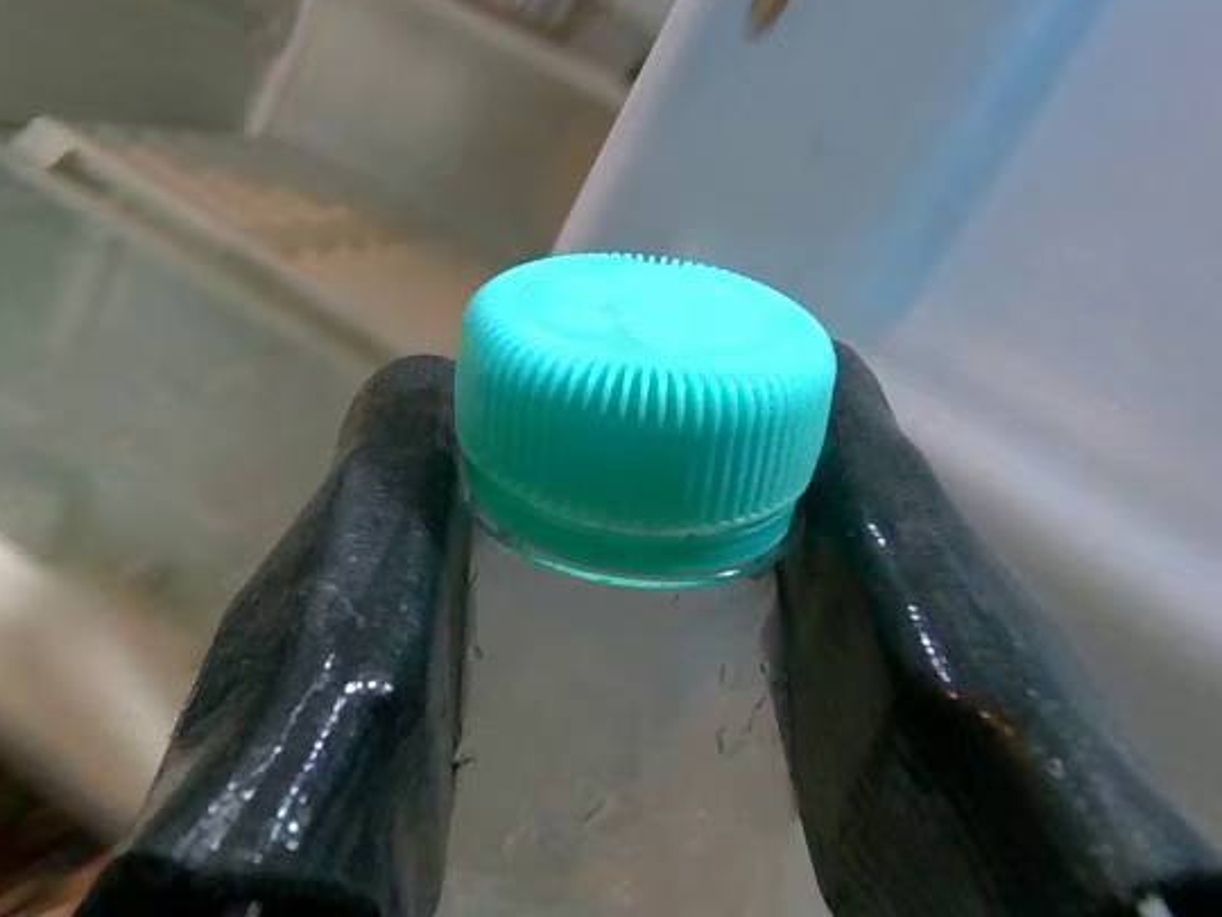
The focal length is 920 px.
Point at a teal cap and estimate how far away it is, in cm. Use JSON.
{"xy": [641, 410], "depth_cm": 6.3}
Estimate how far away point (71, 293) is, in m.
0.502
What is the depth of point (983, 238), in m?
0.190
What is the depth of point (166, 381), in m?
0.494
